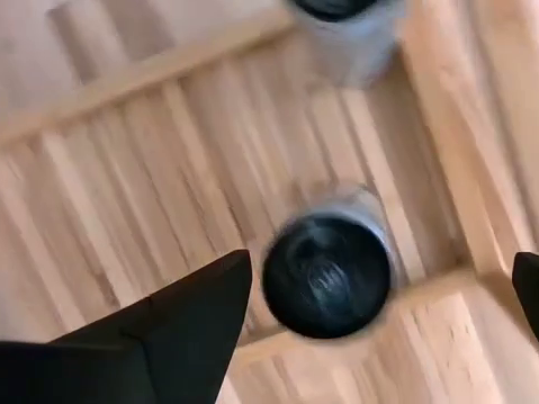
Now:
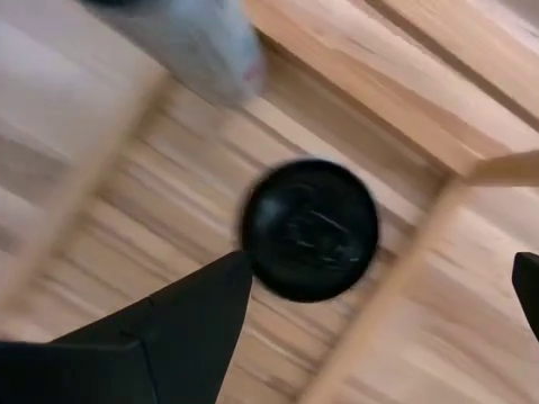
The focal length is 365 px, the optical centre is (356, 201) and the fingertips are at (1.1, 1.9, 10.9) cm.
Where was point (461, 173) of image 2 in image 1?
[476, 266]
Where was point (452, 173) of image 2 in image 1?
[470, 261]
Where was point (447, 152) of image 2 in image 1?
[476, 237]
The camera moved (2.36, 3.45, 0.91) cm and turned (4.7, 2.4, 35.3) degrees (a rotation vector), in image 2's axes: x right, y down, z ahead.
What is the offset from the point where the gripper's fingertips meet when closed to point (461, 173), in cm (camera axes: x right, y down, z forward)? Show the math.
Match in image 1: (476, 266)
Lens distortion: small
Corrected for the turn = (476, 266) rotated by (-4.7, -2.4, -35.3) degrees = (485, 217)
Shift in y = 217 - 173 = 44 px
Pixels from centre = 217 - 201 = 16 px
Depth = (focal length · move down - pixels from centre · move ahead) / shift = (365 · 3.45 - 16 · 0.91) / 44 = (1259.25 - 14.56) / 44 = 1244.69 / 44 = 28.3 cm
Right of the camera = (x - centre x) · depth / focal length = (461 - 356) · 28.3 / 365 = 8.1 cm
Down from the camera = (y - centre y) · depth / focal length = (173 - 201) · 28.3 / 365 = -2.2 cm
Offset = (right, down, depth) - fingertips = (8.1, -2.2, 28.3) - (1.1, 1.9, 10.9) = (7.0, -4.1, 17.4) cm
Is that point where the fingertips would close? no
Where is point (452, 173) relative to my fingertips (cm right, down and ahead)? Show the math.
Match in image 1: (470, 261)
Lens distortion: small
Corrected for the turn = (470, 261) rotated by (-4.7, -2.4, -35.3) degrees = (478, 217)
Shift in y = 217 - 173 = 44 px
Pixels from centre = 217 - 201 = 16 px
Depth = (focal length · move down - pixels from centre · move ahead) / shift = (365 · 3.45 - 16 · 0.91) / 44 = (1259.25 - 14.56) / 44 = 1244.69 / 44 = 28.3 cm
Right of the camera = (x - centre x) · depth / focal length = (452 - 356) · 28.3 / 365 = 7.4 cm
Down from the camera = (y - centre y) · depth / focal length = (173 - 201) · 28.3 / 365 = -2.2 cm
Offset = (right, down, depth) - fingertips = (7.4, -2.2, 28.3) - (1.1, 1.9, 10.9) = (6.3, -4.1, 17.4) cm
Is that point where the fingertips would close? no
